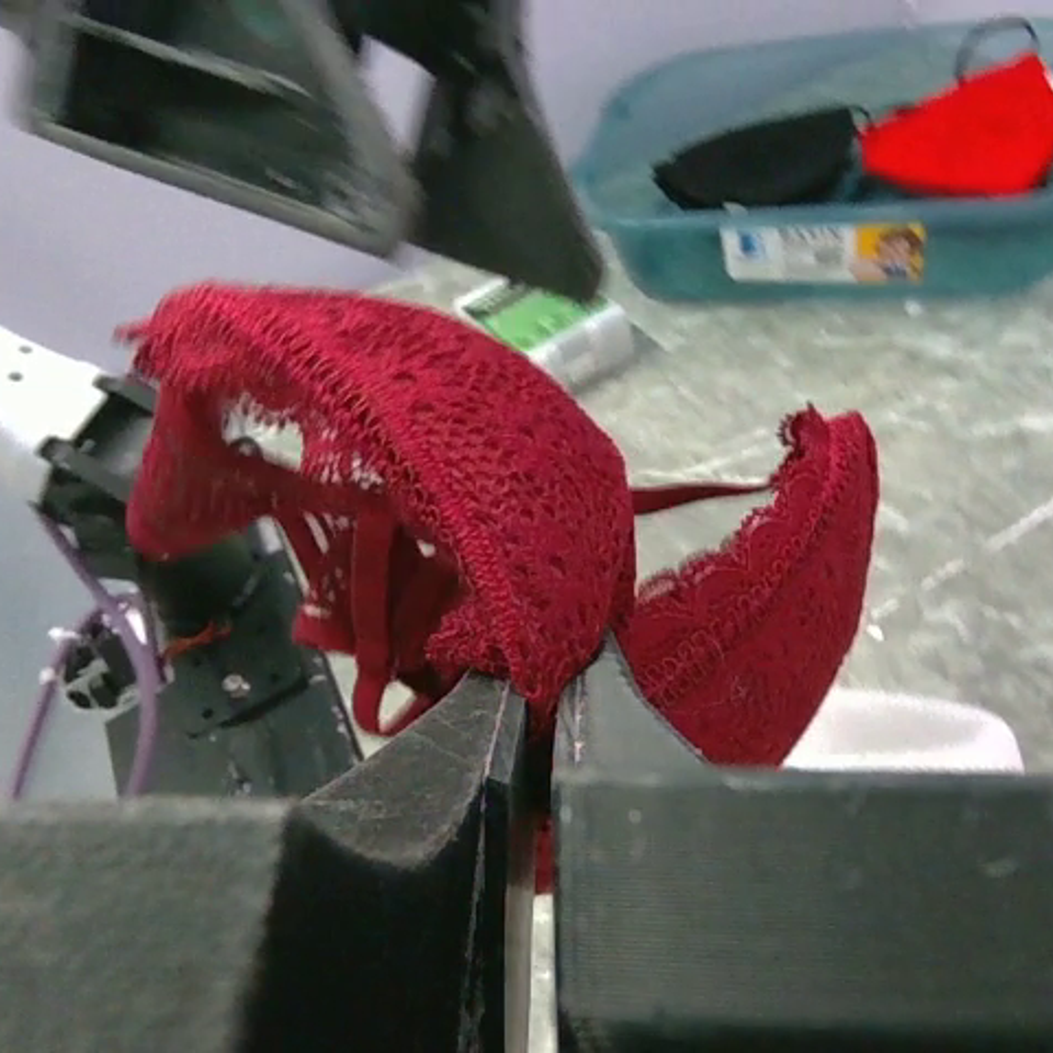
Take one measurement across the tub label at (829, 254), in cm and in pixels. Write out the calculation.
True span ≈ 12.6 cm
Edges: (725, 256), (924, 253)
Span in the image = sqrt((924 - 725)^2 + (256 - 253)^2) = 199 px
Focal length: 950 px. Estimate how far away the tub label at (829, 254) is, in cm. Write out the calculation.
Distance = focal length * true span / span in the image = 950 * 12.6 / 199 = 60.2 cm
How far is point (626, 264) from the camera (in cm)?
67.8
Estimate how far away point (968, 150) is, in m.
0.651
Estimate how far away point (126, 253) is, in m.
0.719
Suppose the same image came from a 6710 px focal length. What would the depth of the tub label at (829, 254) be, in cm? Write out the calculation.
Distance = focal length * true span / span in the image = 6710 * 12.6 / 199 = 424.9 cm
